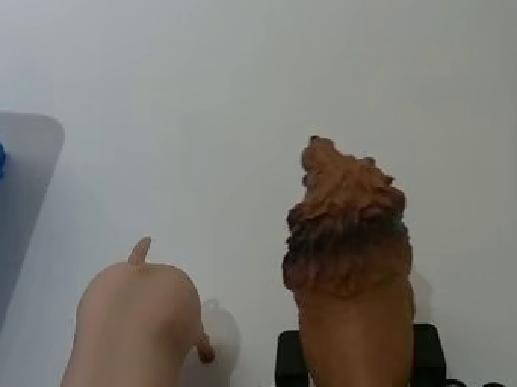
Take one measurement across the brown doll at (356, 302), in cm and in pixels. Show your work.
Real size ≈ 2.9 cm
Endpoints: (296, 305), (412, 301)
Size in pixels = √((412 − 296)² + (305 − 301)²) = 116 px
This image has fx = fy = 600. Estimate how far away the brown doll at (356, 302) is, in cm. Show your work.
Distance = focal length × real size ÷ size in pixels = 600 × 2.9 ÷ 116 = 15.0 cm
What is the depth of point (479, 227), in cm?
21.2
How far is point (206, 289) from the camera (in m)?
0.202
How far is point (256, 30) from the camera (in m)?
0.271
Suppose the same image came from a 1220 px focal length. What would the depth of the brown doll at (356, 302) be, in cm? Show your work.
Distance = focal length × real size ÷ size in pixels = 1220 × 2.9 ÷ 116 = 30.5 cm
